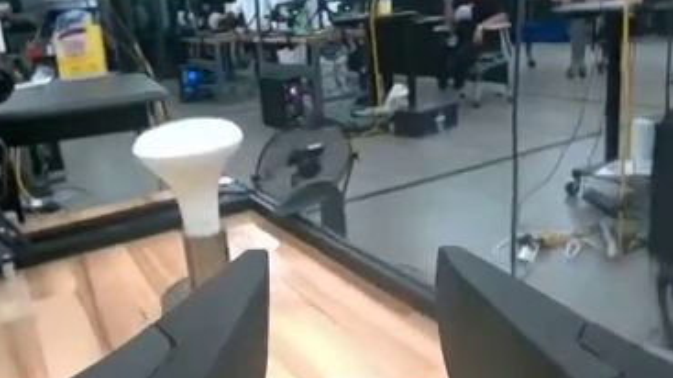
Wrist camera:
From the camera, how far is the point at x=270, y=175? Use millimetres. 3070
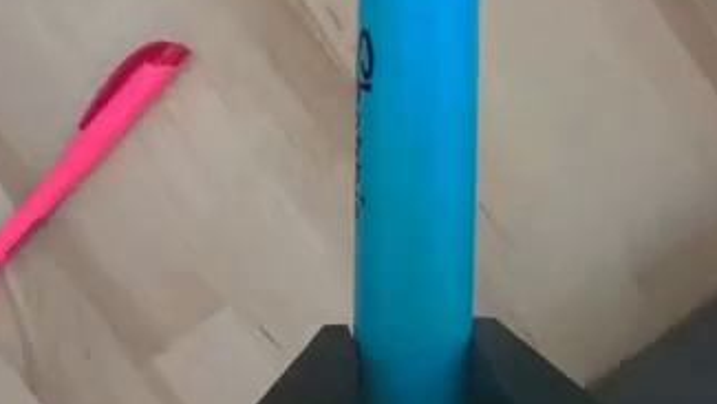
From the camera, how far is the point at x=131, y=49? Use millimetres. 282
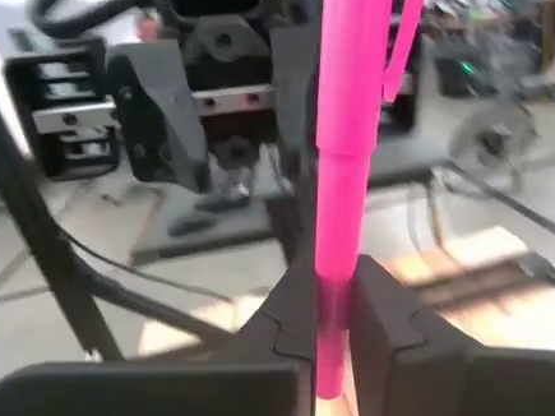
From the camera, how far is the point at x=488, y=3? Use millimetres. 4251
